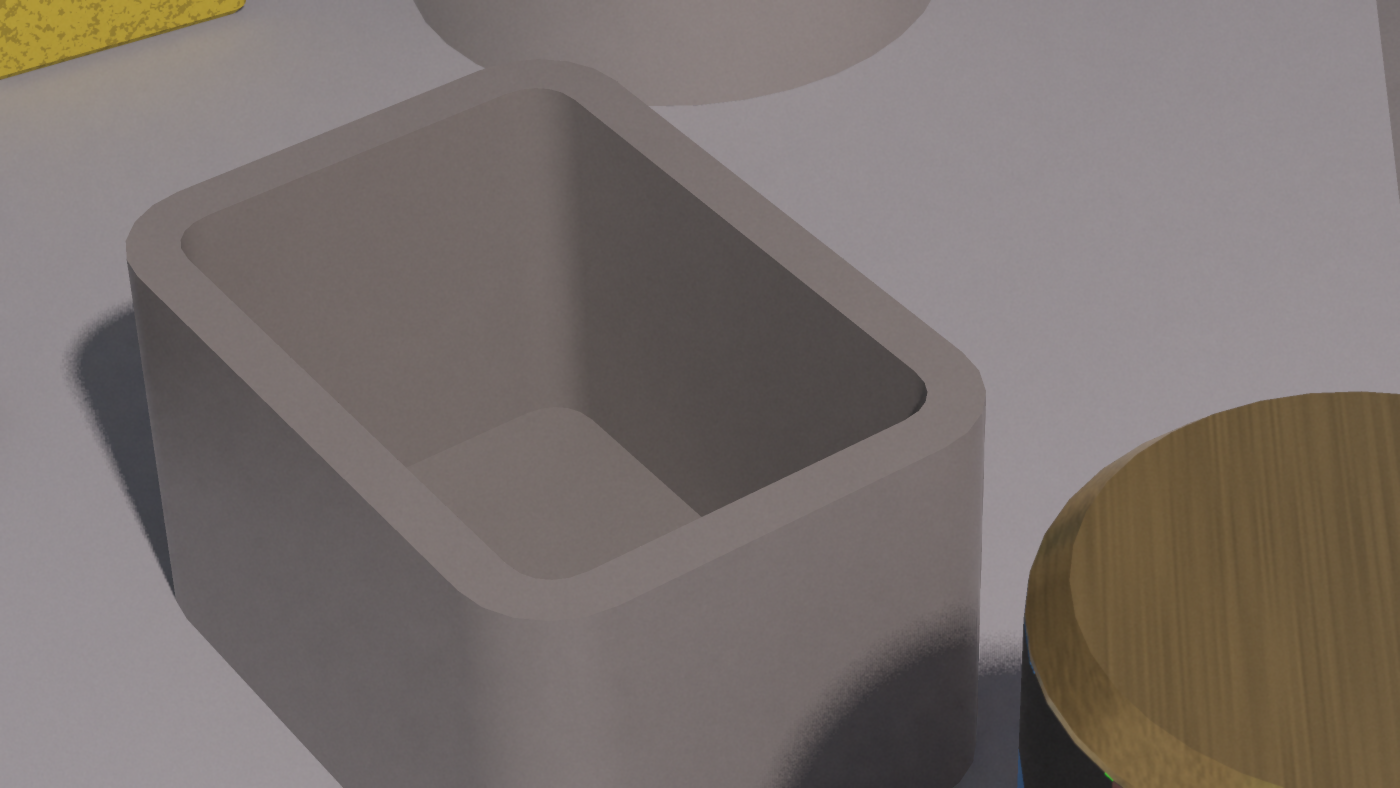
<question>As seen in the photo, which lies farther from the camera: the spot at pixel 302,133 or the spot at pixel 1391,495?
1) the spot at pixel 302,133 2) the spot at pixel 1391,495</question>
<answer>1</answer>
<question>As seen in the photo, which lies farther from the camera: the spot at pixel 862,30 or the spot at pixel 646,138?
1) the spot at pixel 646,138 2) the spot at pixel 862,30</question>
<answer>2</answer>
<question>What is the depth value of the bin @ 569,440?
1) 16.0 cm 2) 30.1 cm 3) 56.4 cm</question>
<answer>3</answer>
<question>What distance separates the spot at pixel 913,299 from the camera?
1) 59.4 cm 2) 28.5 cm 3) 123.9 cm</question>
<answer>1</answer>
